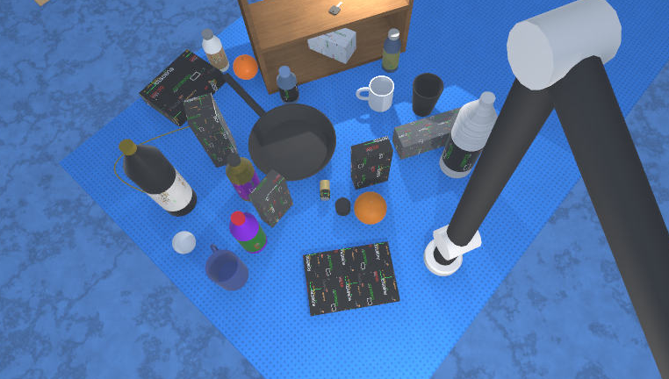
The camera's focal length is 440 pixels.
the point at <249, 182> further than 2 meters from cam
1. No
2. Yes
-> 1
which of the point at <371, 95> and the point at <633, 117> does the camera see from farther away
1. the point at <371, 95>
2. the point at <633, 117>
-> 2
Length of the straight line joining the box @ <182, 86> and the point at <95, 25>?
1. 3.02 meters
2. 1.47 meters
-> 2
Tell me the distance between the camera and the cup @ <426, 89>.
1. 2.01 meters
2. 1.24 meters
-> 2
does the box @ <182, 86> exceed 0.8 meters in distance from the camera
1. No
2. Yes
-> 2
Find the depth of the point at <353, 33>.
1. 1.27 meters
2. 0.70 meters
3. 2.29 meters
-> 1
